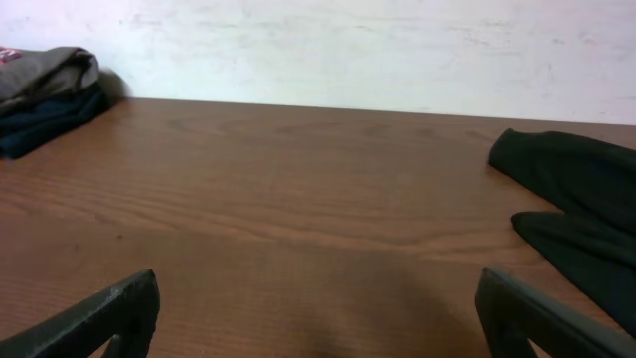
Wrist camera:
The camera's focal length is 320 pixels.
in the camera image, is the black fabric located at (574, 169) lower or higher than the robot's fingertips higher
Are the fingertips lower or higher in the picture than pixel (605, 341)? higher
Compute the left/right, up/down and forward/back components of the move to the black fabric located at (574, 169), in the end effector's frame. right by 32.0 cm, then down by 8.4 cm, then forward by 29.4 cm
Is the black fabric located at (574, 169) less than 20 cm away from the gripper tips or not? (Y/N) N
